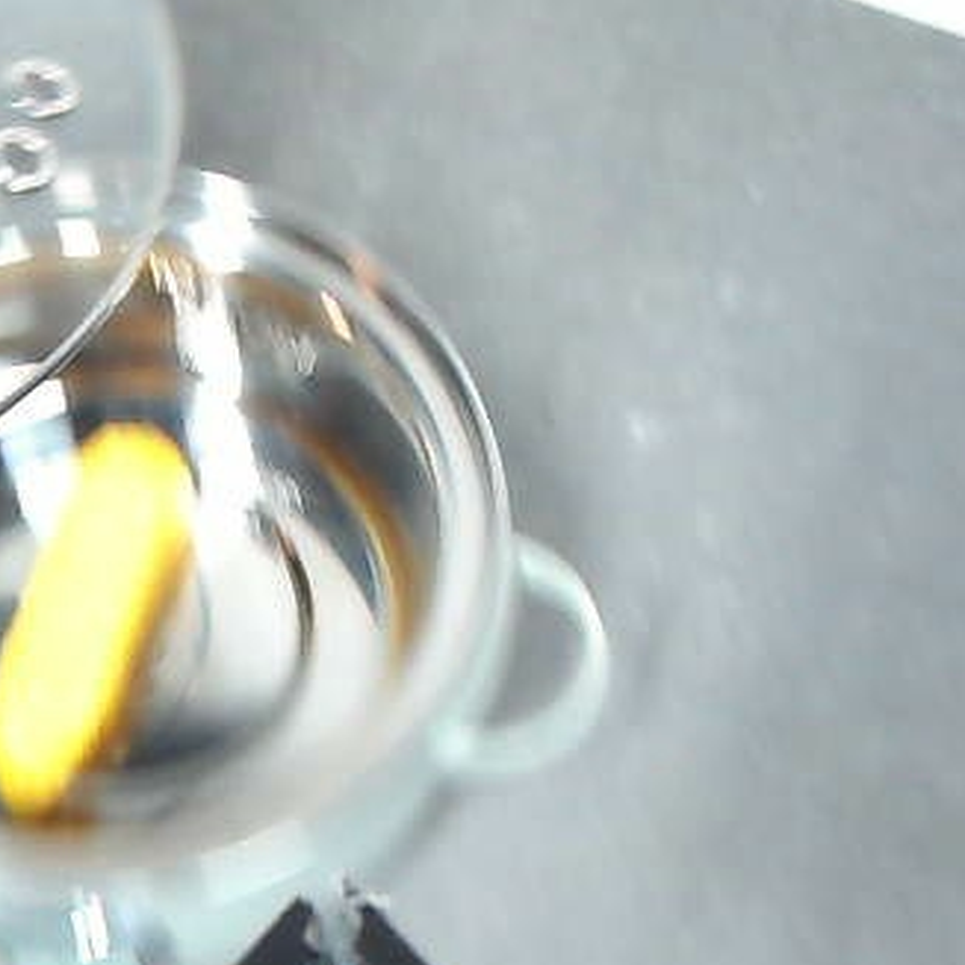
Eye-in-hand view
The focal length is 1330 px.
est. length of the yellow corn at [104, 576] (centimetres) = 13.2
the yellow corn at [104, 576] est. width (centimetres) = 4.1
depth reading for the yellow corn at [104, 576] (centimetres) = 41.1
